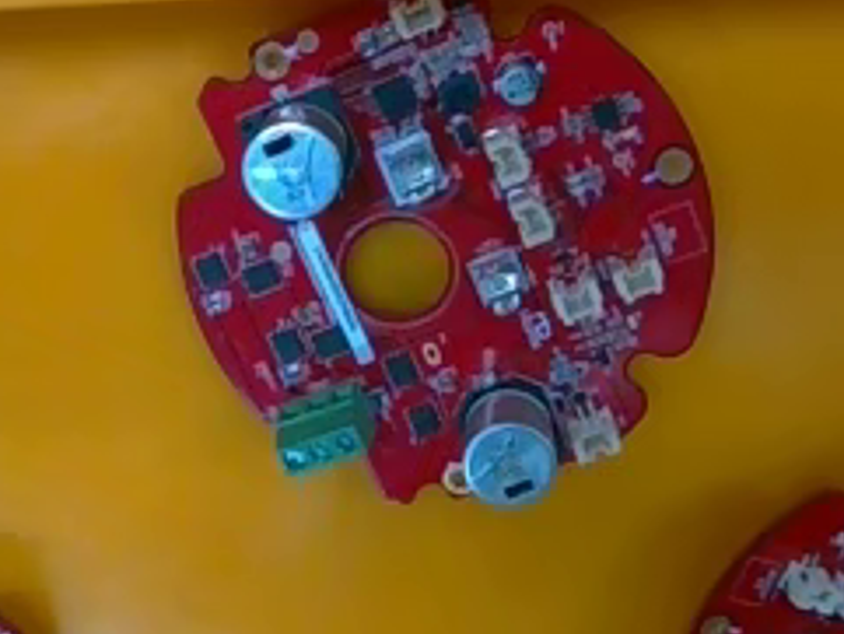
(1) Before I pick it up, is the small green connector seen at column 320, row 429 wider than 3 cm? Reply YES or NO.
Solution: NO.
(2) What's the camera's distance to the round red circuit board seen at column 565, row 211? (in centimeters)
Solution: The distance between the lens and the round red circuit board seen at column 565, row 211 is 23.3 cm.
